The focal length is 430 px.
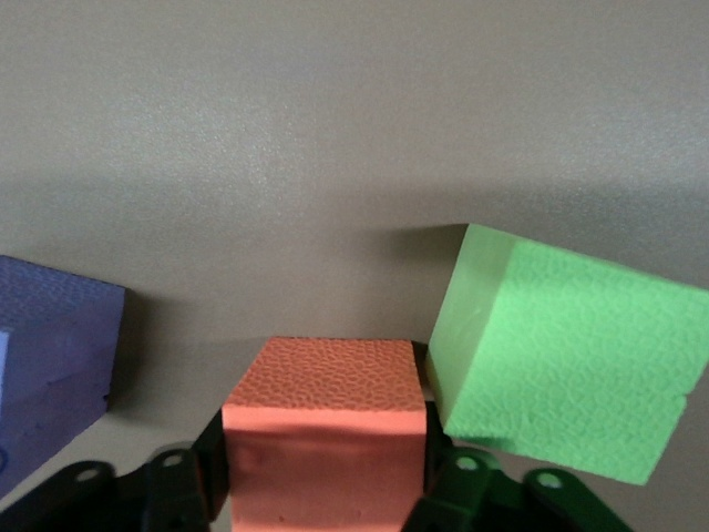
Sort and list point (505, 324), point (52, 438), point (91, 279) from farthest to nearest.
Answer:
point (91, 279) → point (52, 438) → point (505, 324)

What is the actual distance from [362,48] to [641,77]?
0.336 feet

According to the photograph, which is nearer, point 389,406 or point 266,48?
point 389,406

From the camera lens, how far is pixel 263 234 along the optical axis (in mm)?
173

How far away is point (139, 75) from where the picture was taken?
163 millimetres

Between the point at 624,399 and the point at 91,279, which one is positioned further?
the point at 91,279

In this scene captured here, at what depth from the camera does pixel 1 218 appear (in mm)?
176

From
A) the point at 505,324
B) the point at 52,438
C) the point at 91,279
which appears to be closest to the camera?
the point at 505,324

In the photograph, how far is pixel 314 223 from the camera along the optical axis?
0.561 feet

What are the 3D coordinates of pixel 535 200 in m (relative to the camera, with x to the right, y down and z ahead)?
(0.069, -0.027, 0.165)

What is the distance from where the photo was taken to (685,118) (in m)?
0.16

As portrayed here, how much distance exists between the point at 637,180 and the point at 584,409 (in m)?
0.10

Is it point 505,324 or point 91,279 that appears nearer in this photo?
point 505,324

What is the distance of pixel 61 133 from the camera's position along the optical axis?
0.17 metres

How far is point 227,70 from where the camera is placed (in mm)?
161

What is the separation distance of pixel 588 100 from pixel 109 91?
0.596ft

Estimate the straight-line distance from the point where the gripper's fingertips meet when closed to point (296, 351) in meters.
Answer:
0.03

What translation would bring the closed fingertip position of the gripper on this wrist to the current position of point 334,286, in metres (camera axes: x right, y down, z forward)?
(0.001, -0.056, 0.012)

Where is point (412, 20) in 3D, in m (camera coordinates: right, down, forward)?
(0.020, -0.091, 0.155)

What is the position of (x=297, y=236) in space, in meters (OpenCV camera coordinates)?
(-0.024, -0.014, 0.172)

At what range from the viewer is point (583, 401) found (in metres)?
0.12

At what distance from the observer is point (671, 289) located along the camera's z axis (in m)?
0.11

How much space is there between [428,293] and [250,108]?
10.0 cm

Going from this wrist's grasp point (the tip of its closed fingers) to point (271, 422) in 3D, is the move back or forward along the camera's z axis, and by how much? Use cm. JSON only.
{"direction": "back", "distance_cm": 3.8}

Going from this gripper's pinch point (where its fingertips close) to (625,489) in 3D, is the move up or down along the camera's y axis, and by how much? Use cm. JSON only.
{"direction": "down", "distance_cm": 3.4}

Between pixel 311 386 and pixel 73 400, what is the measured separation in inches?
3.86

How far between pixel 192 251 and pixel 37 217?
66 millimetres
